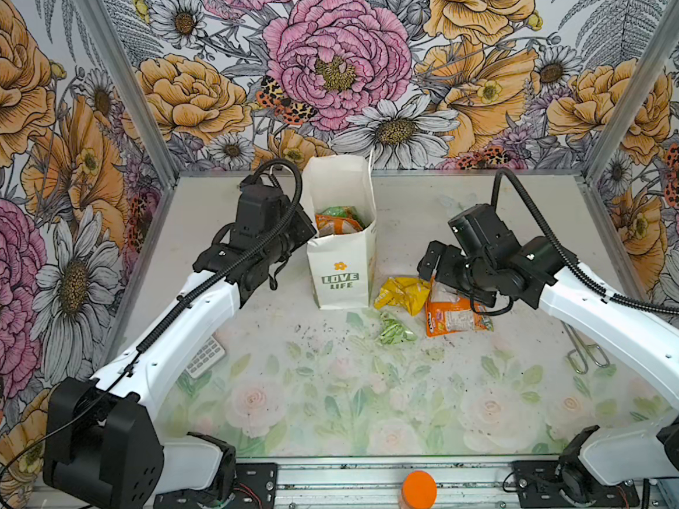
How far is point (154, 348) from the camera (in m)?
0.469
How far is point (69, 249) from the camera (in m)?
0.852
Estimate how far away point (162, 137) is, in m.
1.181
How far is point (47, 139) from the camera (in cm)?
79.2
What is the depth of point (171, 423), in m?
0.820
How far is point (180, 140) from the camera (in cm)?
119.4
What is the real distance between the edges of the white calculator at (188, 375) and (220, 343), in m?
0.081
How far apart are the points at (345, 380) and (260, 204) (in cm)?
44.9
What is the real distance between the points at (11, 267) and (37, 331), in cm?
12.9
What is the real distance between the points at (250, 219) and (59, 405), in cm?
29.4
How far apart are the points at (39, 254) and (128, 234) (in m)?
0.303
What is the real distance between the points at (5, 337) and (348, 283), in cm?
57.2
